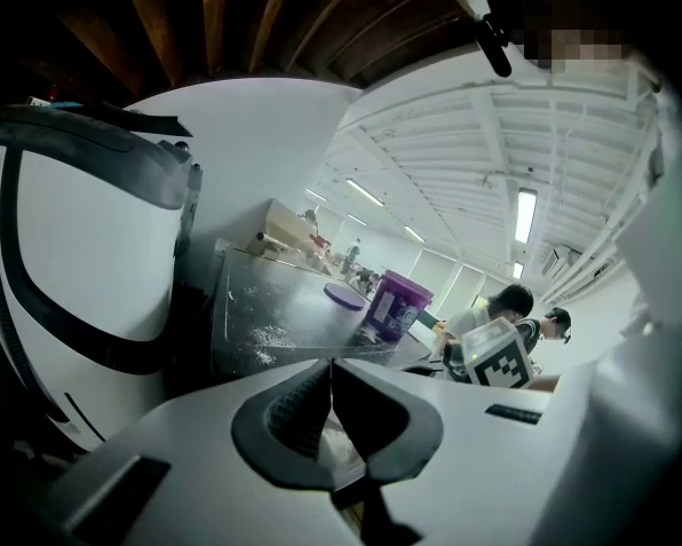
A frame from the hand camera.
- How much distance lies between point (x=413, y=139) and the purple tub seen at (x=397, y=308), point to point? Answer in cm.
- Roughly 239.4 centimetres.
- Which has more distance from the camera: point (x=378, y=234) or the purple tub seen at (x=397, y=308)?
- The more distant is point (x=378, y=234).
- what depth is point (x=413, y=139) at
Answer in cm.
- I'd say 182.0 centimetres.
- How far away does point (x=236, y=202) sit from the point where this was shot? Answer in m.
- The depth is 1.198 metres.
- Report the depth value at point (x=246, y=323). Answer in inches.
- Approximately 9.6 inches.
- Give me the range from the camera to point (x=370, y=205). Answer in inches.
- Roughly 195.8 inches.
